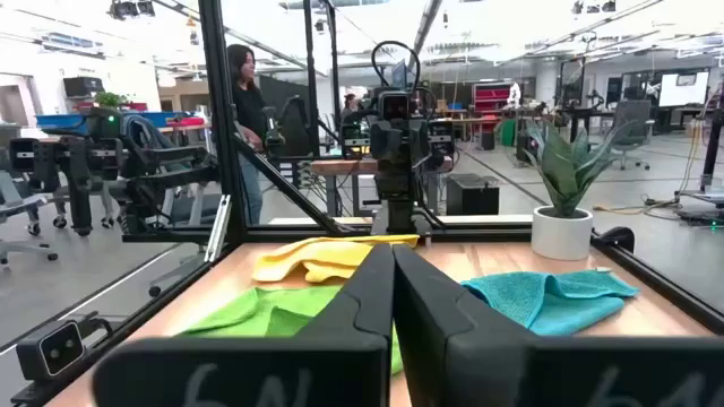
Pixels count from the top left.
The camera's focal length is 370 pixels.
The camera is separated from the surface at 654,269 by 1.8 ft.
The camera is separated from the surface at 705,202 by 10.0 ft.
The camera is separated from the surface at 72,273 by 8.8 ft.
